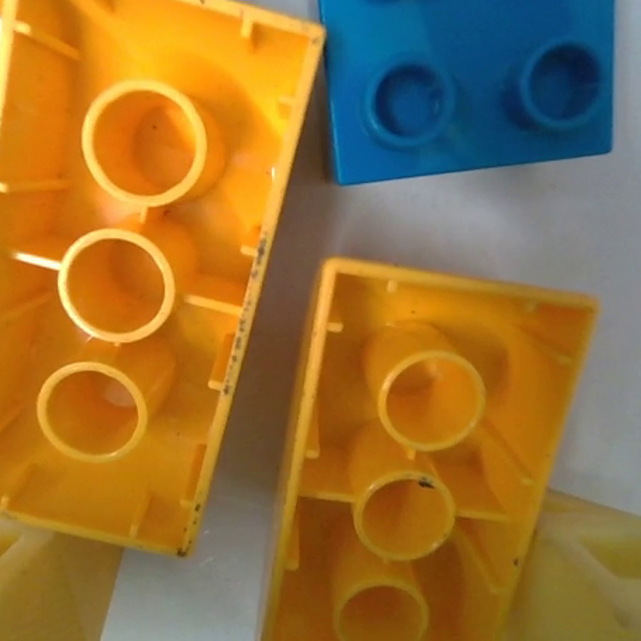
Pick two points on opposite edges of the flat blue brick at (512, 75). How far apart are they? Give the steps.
Real size ≈ 3.1 cm
Edge pixels: (327, 75), (613, 75)
Apparent size = 613 − 327 = 286 px
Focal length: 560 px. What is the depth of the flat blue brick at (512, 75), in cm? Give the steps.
Distance from the camera = focal length × real size ÷ apparent size = 560 × 3.1 ÷ 286 = 6.1 cm
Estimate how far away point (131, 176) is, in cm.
6.7
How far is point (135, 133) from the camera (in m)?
0.070
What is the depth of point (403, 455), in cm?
6.8
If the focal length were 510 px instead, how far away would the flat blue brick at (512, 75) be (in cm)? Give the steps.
Distance from the camera = focal length × real size ÷ apparent size = 510 × 3.1 ÷ 286 = 5.5 cm
